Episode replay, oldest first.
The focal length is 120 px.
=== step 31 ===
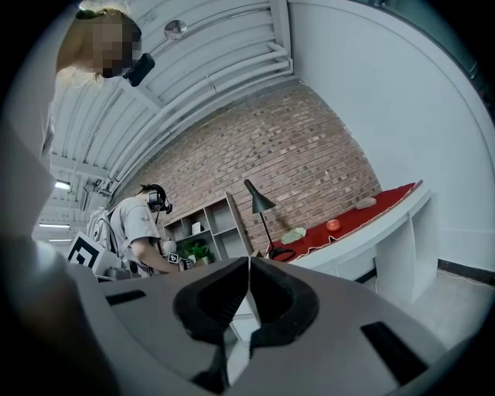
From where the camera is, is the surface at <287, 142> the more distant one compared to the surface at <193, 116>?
no
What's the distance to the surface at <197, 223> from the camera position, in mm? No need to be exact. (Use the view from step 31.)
about 1149 millimeters
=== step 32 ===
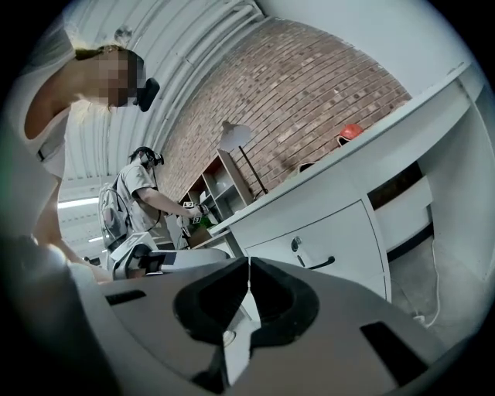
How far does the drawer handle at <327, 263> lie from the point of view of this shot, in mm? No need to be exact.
about 195 millimeters
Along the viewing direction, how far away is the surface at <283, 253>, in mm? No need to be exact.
about 261 millimeters
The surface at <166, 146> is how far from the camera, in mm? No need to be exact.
about 1624 millimeters
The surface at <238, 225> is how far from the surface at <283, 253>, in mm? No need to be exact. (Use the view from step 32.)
about 141 millimeters
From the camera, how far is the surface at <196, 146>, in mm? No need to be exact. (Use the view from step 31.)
about 1346 millimeters
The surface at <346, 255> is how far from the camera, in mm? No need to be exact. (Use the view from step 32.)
about 184 millimeters
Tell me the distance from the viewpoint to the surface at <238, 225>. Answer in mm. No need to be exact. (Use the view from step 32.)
about 322 millimeters
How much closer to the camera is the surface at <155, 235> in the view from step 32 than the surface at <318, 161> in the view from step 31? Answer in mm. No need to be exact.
393 millimeters
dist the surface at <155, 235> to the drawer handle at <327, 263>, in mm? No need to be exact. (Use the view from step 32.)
about 826 millimeters
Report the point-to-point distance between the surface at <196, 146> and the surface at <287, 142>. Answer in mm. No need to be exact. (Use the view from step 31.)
about 1108 millimeters
